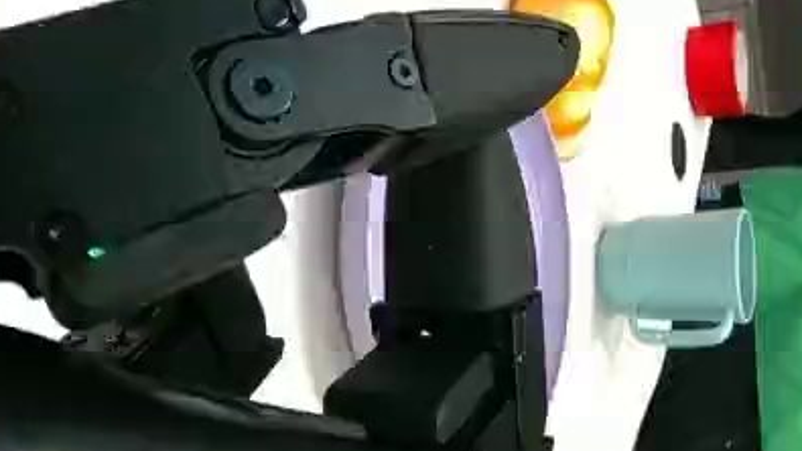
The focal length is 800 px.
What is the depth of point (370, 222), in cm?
28.4
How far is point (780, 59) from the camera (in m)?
1.959
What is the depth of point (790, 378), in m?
0.963
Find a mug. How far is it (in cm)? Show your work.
Pixel: (669, 267)
Opposite edges: (597, 289), (755, 274)
Size in pixels = √((755 - 597)² + (289 - 274)²) = 159 px
True size ≈ 10.9 cm
Distance from the camera = focal length × true size / size in pixels = 800 × 10.9 / 159 = 54.8 cm
